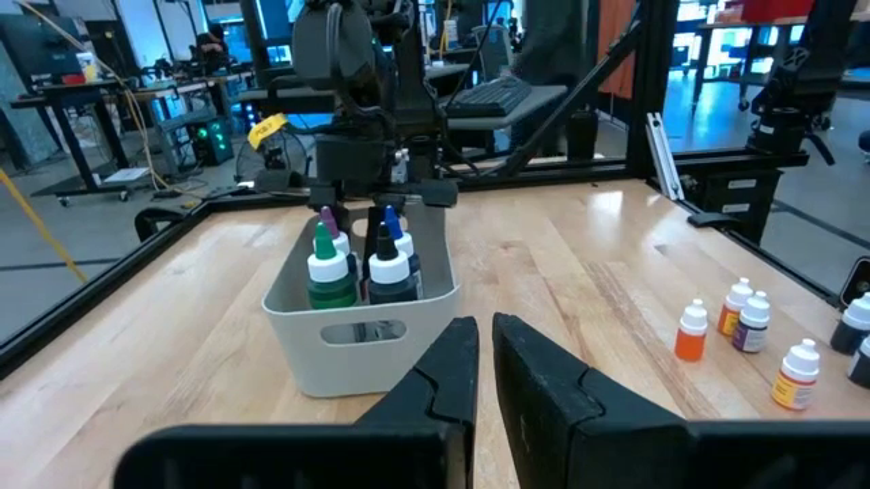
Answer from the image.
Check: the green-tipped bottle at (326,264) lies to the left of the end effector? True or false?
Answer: true
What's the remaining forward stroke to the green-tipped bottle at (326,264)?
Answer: 17.7 cm
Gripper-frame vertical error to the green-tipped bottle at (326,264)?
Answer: 5.5 cm down
